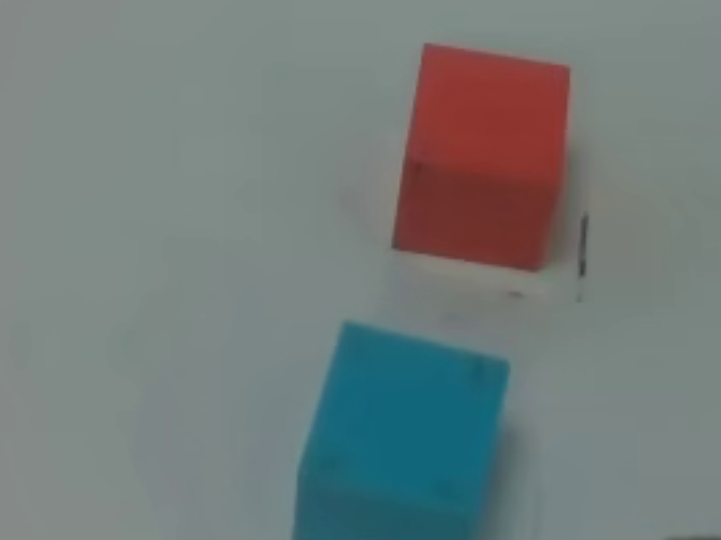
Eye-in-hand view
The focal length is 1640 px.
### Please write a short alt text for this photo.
A red block and a blue block on a pale, plain surface.

### Does the spot at pixel <654, 222> appear closer to the camera than the blue block at pixel <403, 449> in this picture?
no

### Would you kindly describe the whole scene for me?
Two plain blocks, one red and one blue, rest on a pale greyish-white surface. The blue one is nearer the bottom of the picture and is cut off by the edge, while the red one sits above it and slightly to the right. There is a thin dark mark on the surface beside the red block, and the image is a little blurry.

### Is the red block at pixel <484, 152> less than 70 cm from the camera?
yes

### checking depth order, the spot at pixel <446, 382> or the spot at pixel <274, 63> nearer the camera?
spot at pixel <446, 382>

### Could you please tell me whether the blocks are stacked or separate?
Separate, not stacked

### How far off is the spot at pixel <444, 481> from whoever took this picture? Give it in centimeters. Digits only.
35.7

